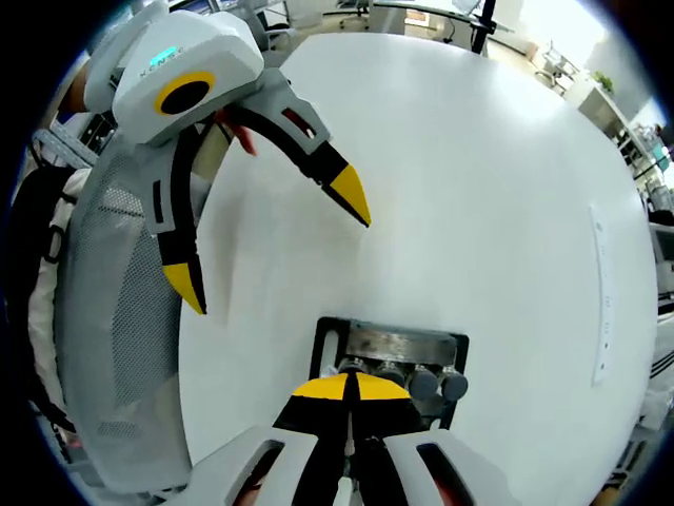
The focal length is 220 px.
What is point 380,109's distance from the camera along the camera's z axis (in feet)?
0.789

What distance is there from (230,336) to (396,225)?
0.197 m

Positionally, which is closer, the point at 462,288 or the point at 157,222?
the point at 157,222

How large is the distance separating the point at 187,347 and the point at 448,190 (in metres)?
0.335

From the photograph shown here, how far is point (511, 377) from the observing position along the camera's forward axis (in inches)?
6.65

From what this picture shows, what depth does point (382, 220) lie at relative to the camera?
20.8 cm

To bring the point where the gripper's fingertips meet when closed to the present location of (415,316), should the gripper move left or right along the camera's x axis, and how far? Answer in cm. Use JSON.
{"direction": "right", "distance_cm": 5.6}

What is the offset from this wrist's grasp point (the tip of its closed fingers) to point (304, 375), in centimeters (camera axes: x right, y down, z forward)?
(-4.2, 3.4, 5.9)

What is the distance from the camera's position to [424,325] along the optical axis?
18.7 cm

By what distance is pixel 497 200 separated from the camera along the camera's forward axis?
207mm

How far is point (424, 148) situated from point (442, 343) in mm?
212

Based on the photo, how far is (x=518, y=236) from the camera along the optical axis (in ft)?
0.647

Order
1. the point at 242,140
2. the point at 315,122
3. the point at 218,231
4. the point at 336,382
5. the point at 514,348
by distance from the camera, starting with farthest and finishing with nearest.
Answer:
the point at 218,231 > the point at 514,348 > the point at 242,140 > the point at 315,122 > the point at 336,382

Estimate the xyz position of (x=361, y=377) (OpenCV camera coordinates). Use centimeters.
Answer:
(0.7, 5.4, 10.3)

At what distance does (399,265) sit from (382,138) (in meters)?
0.153

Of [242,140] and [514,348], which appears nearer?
[242,140]

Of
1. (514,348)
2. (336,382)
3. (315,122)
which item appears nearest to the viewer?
(336,382)

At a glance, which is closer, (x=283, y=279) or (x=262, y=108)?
(x=262, y=108)

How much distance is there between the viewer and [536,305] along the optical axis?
0.181m

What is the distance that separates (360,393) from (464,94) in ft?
1.395

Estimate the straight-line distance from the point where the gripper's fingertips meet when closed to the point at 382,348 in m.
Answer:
0.029

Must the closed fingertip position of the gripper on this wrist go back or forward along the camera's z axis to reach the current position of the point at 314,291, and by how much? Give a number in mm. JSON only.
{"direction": "forward", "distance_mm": 73}

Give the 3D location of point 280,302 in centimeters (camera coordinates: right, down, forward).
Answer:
(-6.1, 3.0, 19.9)

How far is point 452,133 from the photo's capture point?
22.8 centimetres

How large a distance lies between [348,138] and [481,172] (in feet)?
0.542

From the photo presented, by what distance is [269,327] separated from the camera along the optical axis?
0.638 ft

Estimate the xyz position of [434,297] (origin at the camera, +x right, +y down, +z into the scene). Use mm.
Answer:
(79, 26, 191)
